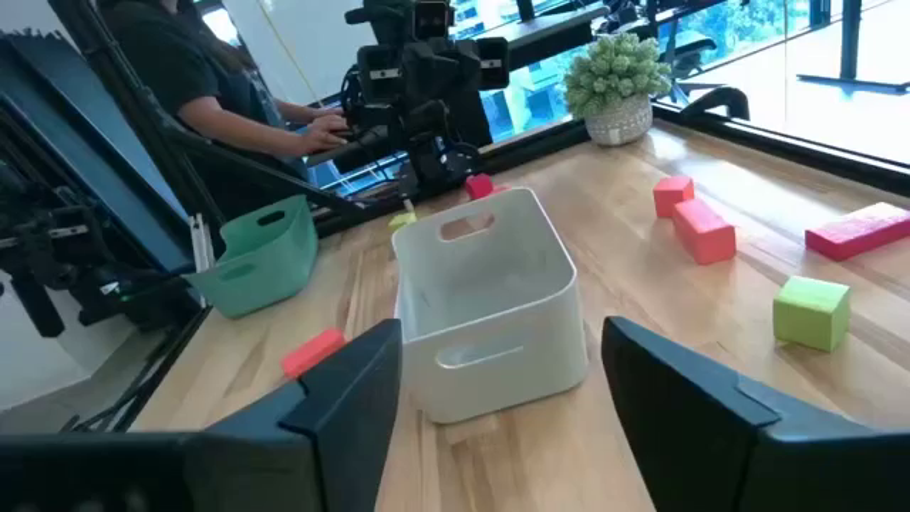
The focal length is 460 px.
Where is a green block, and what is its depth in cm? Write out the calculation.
Pixel: (811, 300)
Opposite edges: (805, 345), (817, 281)
Size in pixels = sqrt((817 - 805)**2 + (345 - 281)**2) = 65 px
True size ~ 4.0 cm
Depth = focal length * true size / size in pixels = 460 * 4.0 / 65 = 28.3 cm
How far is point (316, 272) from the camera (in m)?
0.639
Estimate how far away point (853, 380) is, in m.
0.253
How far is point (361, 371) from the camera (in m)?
0.077
